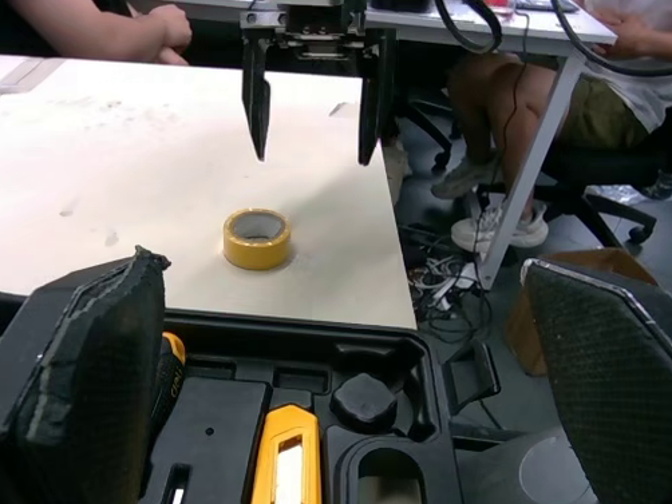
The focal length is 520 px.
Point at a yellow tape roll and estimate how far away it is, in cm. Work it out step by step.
Position in the image: (256, 234)
Endpoints: (224, 239), (289, 239)
Size in the image = 289 - 224 = 65 px
Real size ~ 4.2 cm
Depth = focal length * real size / size in the image = 520 * 4.2 / 65 = 33.6 cm
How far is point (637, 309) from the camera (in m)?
0.070
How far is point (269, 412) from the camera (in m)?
0.234
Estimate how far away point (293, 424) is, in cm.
22.5
